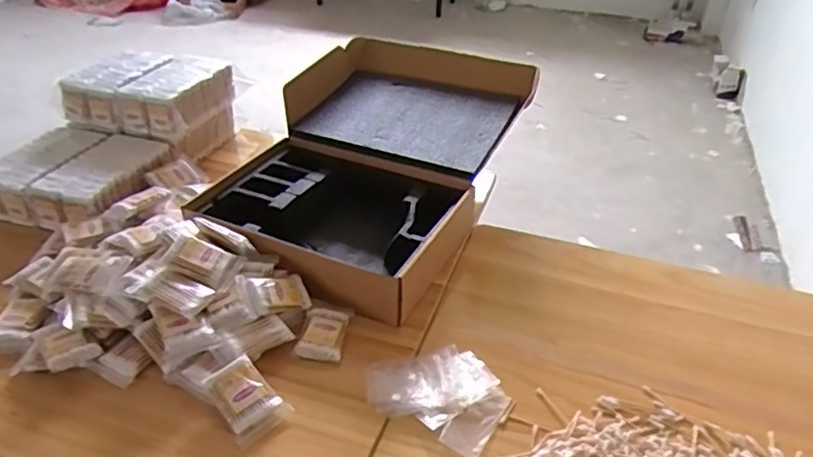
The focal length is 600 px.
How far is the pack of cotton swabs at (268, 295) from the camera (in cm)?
77.2
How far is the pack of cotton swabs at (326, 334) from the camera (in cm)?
75.9
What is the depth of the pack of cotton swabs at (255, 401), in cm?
66.2
